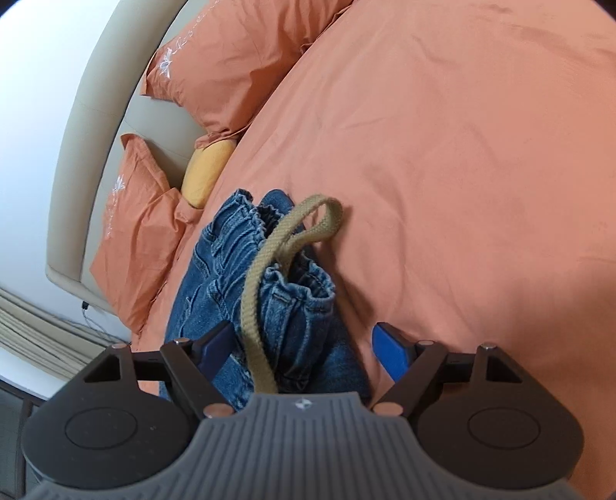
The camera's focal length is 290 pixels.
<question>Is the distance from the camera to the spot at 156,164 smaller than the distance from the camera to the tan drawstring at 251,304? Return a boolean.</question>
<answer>False</answer>
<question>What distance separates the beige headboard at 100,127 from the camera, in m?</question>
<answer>0.69 metres</answer>
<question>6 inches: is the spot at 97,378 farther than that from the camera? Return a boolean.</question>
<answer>False</answer>
